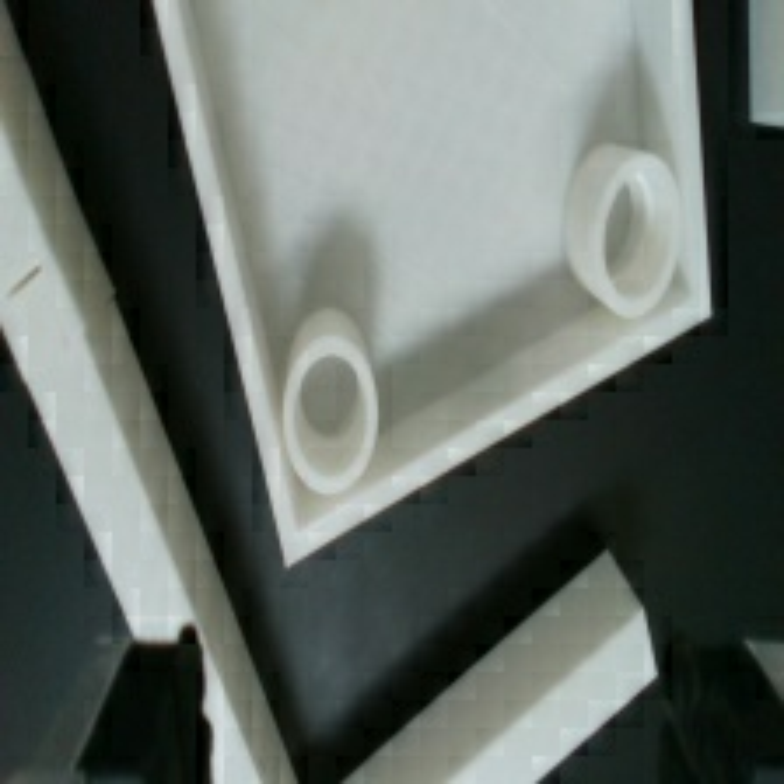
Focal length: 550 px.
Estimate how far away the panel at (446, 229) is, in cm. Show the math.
Actual size ≈ 16.8 cm
Opposite edges: (222, 283), (702, 169)
Apparent size = √((702 - 222)² + (283 - 169)²) = 493 px
Distance = focal length · actual size / apparent size = 550 · 16.8 / 493 = 18.7 cm
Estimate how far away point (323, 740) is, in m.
0.246
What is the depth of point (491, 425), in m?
0.201
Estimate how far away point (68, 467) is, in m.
0.180
